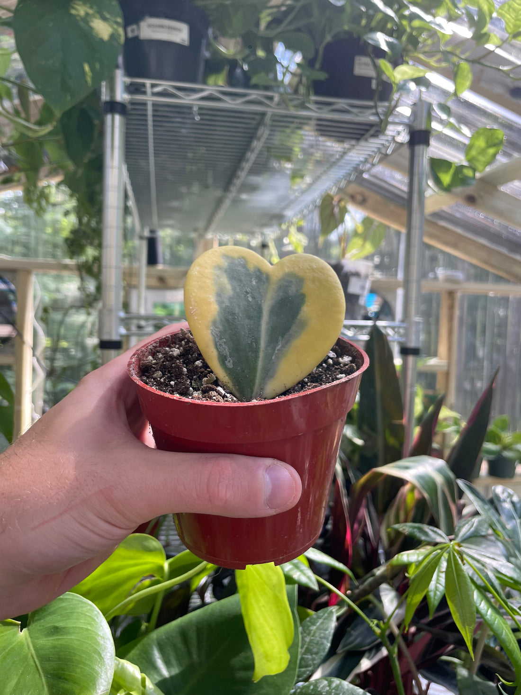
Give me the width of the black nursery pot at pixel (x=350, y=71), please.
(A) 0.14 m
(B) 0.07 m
A

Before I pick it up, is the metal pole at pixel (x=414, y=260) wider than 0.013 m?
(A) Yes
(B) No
A

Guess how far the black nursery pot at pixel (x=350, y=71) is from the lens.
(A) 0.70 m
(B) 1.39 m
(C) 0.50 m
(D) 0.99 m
D

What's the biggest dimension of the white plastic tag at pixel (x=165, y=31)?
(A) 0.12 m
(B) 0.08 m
B

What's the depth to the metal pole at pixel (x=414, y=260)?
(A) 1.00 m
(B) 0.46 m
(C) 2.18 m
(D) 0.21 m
A

